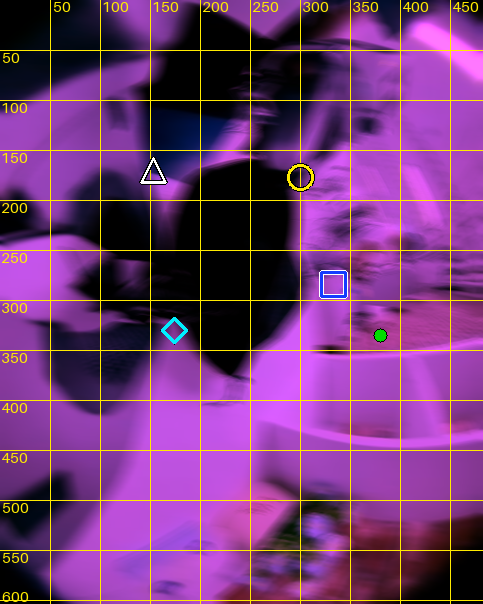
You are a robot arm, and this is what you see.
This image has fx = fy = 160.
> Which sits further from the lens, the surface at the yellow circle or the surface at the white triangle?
the surface at the white triangle
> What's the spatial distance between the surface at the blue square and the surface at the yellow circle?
98.3 centimetres
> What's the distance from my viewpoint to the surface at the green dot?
112.7 centimetres
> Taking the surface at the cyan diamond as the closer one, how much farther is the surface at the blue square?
75.3 centimetres
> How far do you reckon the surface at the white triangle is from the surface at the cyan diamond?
19.6 centimetres
